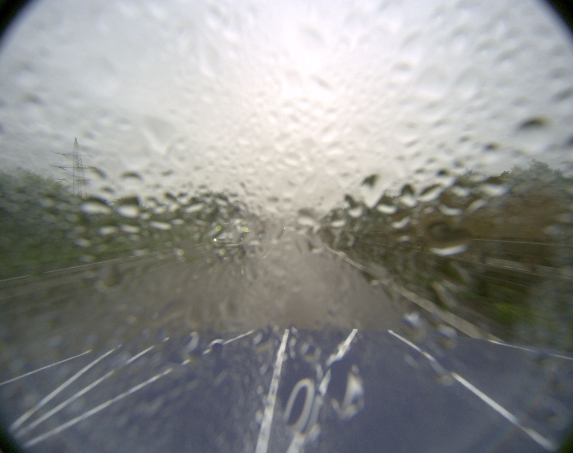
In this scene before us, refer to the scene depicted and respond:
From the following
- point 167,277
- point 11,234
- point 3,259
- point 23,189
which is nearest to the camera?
point 167,277

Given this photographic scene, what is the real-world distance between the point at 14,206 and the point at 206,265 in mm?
16099

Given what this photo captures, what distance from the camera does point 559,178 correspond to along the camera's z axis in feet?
80.3

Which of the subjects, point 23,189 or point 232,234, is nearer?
point 232,234

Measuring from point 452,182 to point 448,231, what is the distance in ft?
142

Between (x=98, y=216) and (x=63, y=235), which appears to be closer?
(x=63, y=235)

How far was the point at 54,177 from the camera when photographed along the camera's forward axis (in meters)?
15.7

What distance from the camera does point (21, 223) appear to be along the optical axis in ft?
46.2

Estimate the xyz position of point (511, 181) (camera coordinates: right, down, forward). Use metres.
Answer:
(31.89, -6.65, 28.62)

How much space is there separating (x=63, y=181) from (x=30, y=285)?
1578cm

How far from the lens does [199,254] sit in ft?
42.8

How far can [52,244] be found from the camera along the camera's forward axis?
14.2 metres

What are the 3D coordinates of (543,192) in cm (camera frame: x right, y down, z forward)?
(3272, -460, 2573)

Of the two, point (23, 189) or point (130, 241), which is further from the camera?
point (130, 241)

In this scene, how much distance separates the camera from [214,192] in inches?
2200

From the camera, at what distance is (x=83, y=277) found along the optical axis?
7.67 meters

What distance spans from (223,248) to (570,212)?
3347cm

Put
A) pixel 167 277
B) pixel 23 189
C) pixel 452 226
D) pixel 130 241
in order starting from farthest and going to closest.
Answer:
1. pixel 130 241
2. pixel 23 189
3. pixel 167 277
4. pixel 452 226

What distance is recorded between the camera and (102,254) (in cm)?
1459

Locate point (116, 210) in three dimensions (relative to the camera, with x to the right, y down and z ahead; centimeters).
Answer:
(-2039, -215, 2397)

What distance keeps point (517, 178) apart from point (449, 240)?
111 feet

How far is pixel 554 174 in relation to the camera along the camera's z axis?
87.7 feet

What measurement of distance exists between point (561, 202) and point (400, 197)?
39.9 m
